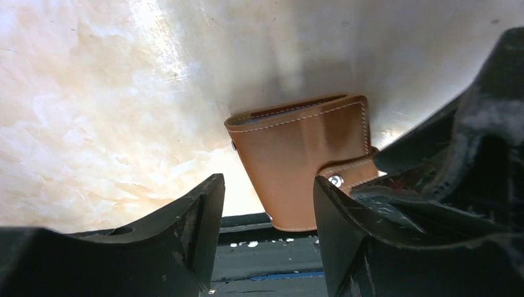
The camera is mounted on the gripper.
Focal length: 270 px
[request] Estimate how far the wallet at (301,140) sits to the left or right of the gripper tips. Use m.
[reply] Taken left-right from the claw, the wallet at (301,140) is located 0.020 m right.
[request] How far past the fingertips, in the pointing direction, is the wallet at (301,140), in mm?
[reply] The forward offset of the wallet at (301,140) from the gripper's fingertips along the gripper's pointing direction is 20 mm.
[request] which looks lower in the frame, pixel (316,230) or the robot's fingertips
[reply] In the frame, pixel (316,230) appears lower than the robot's fingertips.
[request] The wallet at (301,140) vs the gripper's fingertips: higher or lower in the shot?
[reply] The wallet at (301,140) is higher in the shot.
